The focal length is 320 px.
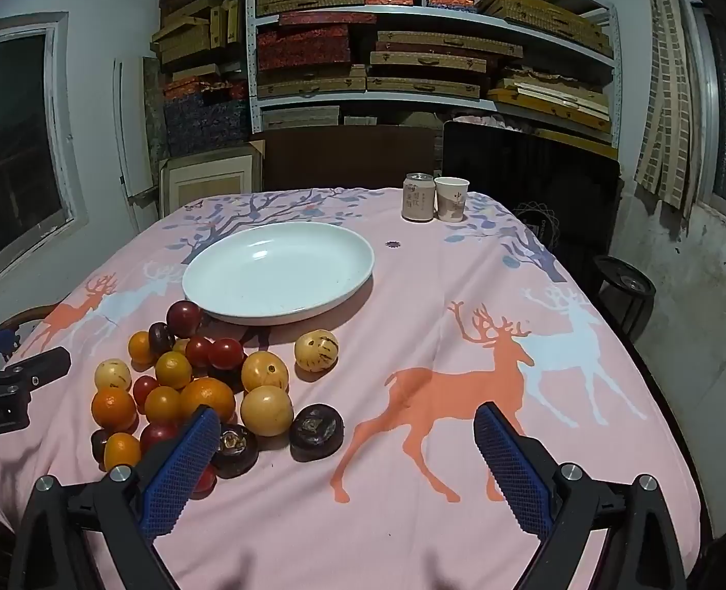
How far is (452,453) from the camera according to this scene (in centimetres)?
21.1

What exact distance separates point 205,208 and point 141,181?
1.115m

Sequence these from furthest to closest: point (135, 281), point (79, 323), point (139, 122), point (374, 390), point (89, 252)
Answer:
1. point (139, 122)
2. point (89, 252)
3. point (135, 281)
4. point (79, 323)
5. point (374, 390)

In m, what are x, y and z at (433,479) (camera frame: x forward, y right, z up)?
(0.193, 0.052, -0.130)

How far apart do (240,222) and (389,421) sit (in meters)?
0.523

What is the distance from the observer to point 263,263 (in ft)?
1.499

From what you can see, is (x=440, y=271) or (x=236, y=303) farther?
(x=440, y=271)

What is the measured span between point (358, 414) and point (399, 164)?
4.573 feet

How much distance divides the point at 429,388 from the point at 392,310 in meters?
0.120

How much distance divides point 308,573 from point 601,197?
1858 millimetres

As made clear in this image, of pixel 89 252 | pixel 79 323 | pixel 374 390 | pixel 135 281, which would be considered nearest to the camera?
pixel 374 390

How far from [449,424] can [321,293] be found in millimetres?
223

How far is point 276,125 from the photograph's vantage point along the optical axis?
1.412 m

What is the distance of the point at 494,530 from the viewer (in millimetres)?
152

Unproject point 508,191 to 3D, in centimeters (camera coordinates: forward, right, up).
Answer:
(133.1, 69.0, 49.7)

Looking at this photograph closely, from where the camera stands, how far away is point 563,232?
138.0 cm

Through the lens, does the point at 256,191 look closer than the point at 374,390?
No

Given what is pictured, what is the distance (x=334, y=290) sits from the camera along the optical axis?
393 mm

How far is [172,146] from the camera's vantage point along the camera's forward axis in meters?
1.495

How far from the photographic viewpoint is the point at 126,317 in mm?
347

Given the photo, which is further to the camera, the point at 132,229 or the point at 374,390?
the point at 132,229

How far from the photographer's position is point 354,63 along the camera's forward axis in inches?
46.73

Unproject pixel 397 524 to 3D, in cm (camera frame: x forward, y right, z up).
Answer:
(16.4, 2.4, -14.7)
